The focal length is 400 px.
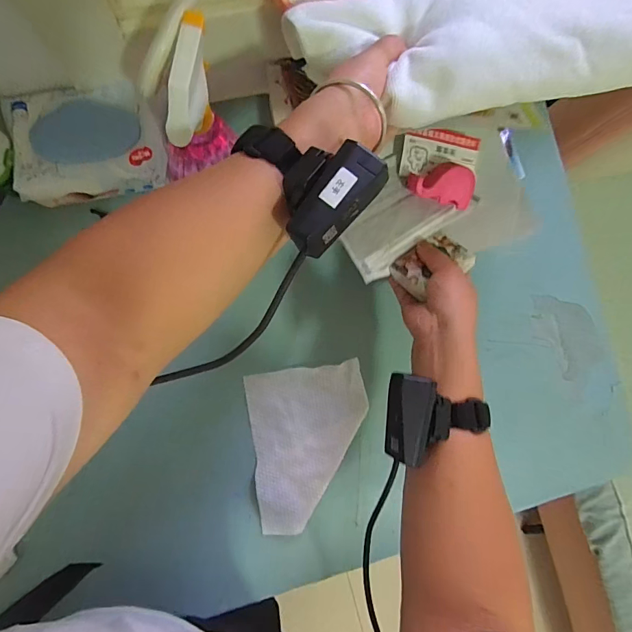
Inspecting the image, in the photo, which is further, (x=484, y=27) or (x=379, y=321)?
(x=379, y=321)

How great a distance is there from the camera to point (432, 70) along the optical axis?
0.30m

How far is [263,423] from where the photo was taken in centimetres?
46.6

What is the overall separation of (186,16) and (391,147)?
0.22 m

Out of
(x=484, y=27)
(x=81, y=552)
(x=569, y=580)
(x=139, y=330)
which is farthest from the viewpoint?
(x=569, y=580)

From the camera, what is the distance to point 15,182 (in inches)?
15.76

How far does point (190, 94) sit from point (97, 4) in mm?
133

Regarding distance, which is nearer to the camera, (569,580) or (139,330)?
(139,330)

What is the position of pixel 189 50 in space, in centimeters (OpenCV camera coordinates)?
(-9.4, -19.7, 29.6)

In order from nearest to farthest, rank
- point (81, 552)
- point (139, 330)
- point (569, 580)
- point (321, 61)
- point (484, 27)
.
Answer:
1. point (139, 330)
2. point (484, 27)
3. point (321, 61)
4. point (81, 552)
5. point (569, 580)

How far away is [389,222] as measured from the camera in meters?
0.41

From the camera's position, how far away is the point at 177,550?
0.46 metres

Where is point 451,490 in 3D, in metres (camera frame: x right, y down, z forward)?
(0.105, 0.136, 0.310)

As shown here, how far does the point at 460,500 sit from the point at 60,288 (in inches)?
11.94

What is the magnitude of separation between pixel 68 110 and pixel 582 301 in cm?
65.1

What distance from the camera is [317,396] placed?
47.4 cm

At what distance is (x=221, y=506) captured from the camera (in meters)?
0.46

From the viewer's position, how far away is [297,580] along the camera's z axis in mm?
451

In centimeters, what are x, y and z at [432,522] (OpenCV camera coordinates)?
(9.0, 15.9, 30.7)

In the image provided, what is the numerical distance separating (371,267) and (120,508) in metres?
0.39

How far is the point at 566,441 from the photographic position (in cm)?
50.8

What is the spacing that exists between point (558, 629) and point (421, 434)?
4.637 feet

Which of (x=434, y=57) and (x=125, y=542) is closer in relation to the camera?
(x=434, y=57)
